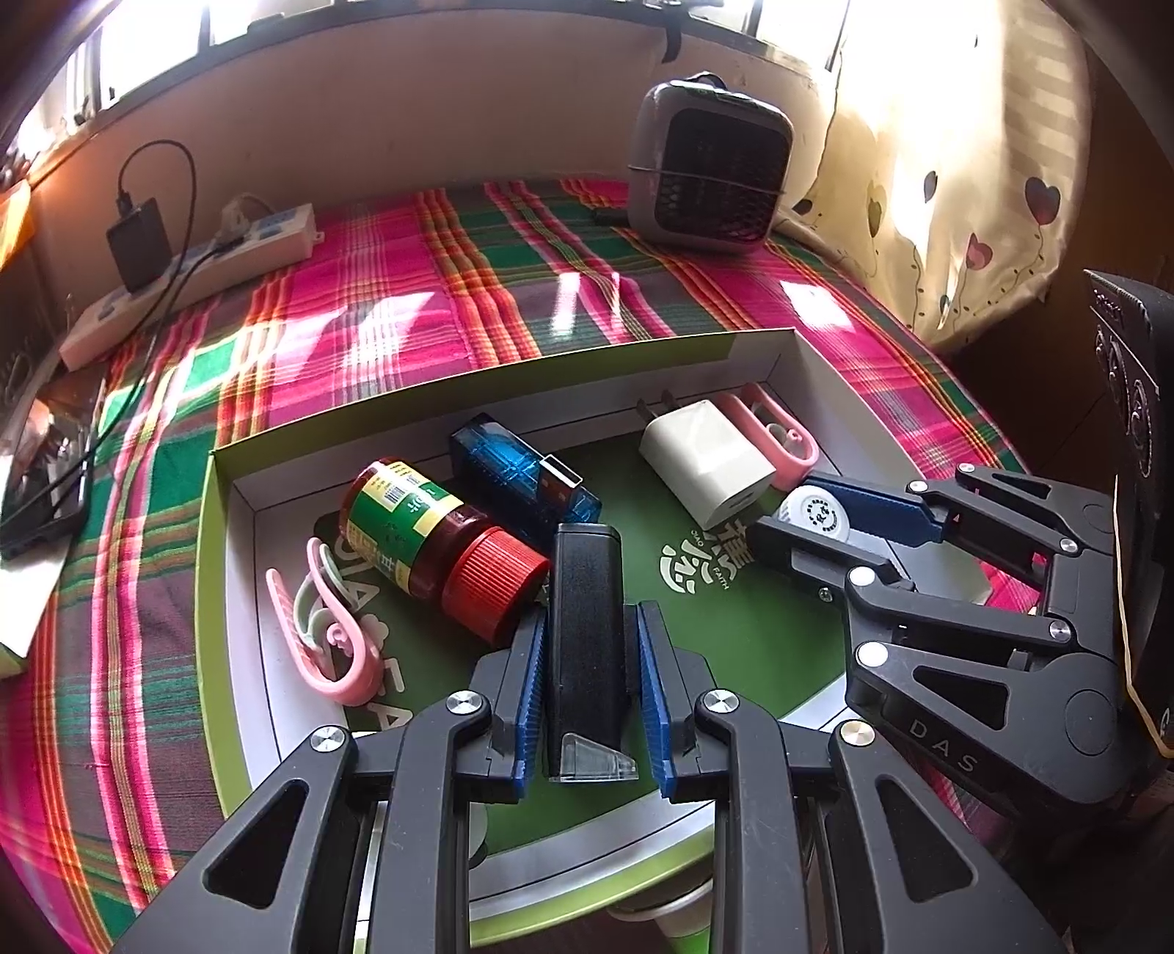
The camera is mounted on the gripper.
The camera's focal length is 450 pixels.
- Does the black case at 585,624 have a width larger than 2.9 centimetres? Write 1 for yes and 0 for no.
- 0
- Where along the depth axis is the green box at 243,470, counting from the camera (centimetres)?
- 11.9 centimetres from the camera.
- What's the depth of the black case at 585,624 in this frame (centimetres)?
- Maybe 10.4 centimetres.
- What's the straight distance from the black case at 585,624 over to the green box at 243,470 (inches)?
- I get 4.8 inches.
